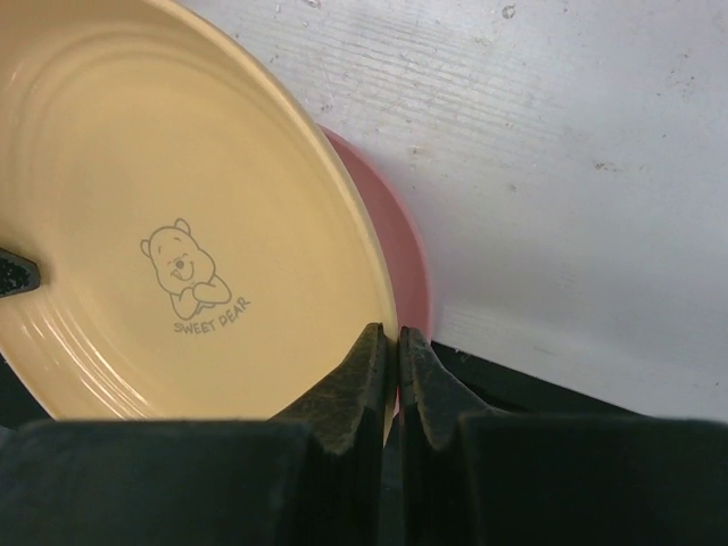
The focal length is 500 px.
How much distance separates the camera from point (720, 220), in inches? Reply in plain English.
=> Looks like 9.0 inches.
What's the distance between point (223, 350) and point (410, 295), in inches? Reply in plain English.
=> Straight line: 4.0 inches.
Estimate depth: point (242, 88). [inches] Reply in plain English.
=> Maybe 5.7 inches.
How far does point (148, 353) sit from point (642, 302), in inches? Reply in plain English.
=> About 9.4 inches apart.
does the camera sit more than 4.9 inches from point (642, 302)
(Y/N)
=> Y
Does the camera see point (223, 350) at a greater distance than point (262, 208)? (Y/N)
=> Y
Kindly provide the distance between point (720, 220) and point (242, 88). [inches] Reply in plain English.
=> roughly 9.0 inches
